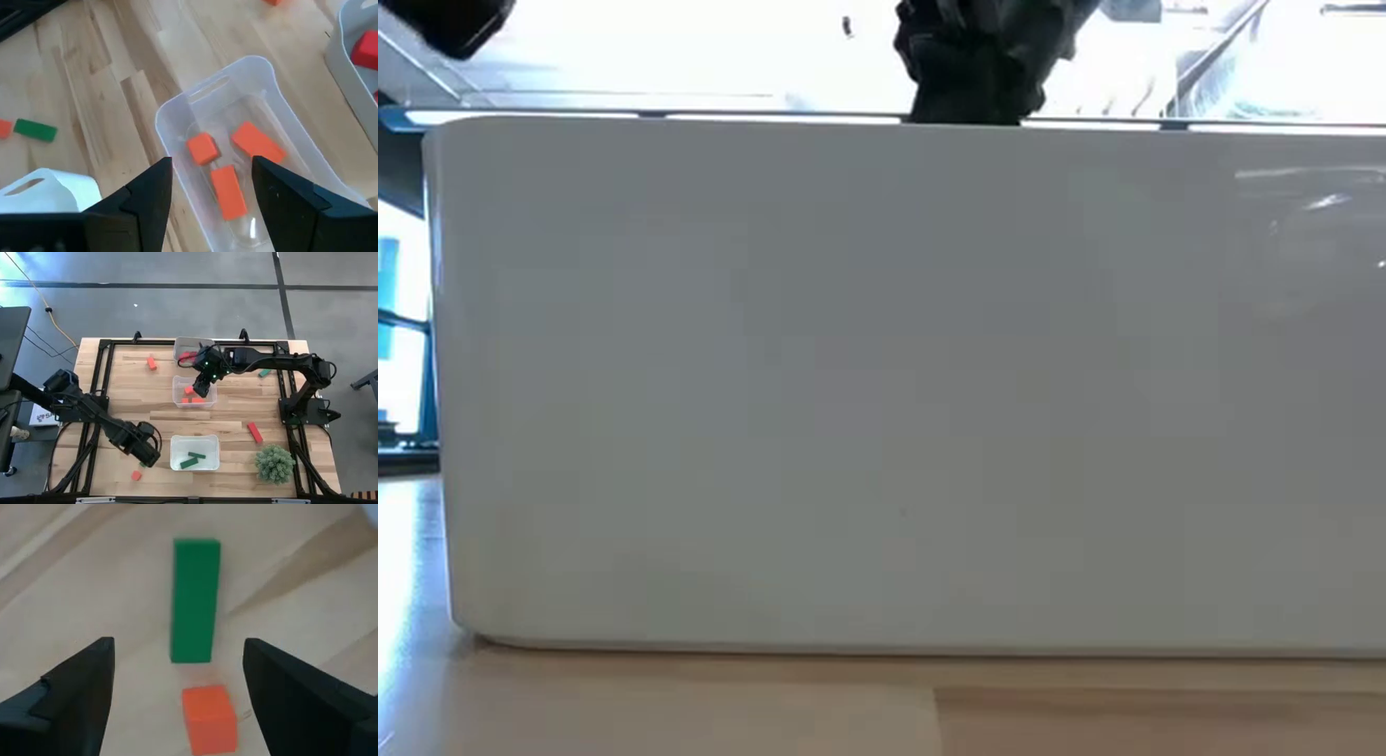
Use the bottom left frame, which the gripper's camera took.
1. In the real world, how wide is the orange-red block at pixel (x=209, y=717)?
Roughly 3.2 centimeters
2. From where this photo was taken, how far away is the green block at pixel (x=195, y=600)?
Roughly 19.9 centimeters
